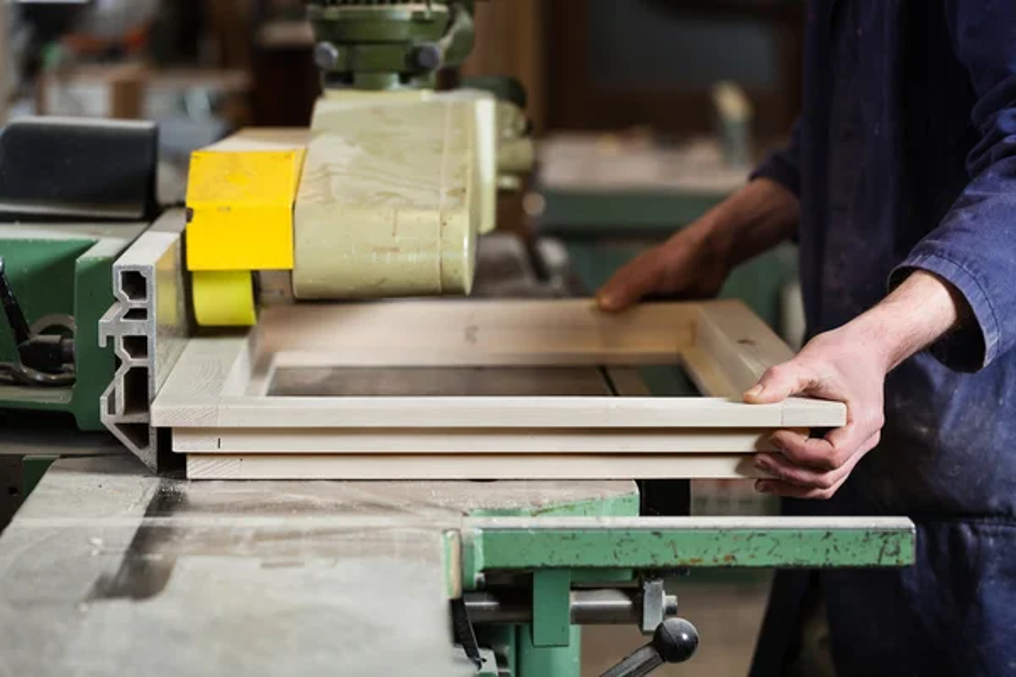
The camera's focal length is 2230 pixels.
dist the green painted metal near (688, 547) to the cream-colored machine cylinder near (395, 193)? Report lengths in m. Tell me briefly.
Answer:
It's about 0.35 meters.
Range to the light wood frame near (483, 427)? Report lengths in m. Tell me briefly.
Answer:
Roughly 1.48 meters.
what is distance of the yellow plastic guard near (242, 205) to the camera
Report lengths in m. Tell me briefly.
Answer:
1.56 meters.
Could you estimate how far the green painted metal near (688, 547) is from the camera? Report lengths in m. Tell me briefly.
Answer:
Estimated at 1.40 meters.
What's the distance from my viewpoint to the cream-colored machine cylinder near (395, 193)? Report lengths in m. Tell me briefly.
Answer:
Estimated at 1.57 meters.
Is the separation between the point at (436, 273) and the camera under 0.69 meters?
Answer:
No.
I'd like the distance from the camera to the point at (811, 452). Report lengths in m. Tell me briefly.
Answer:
The point at (811, 452) sits about 1.46 meters away.
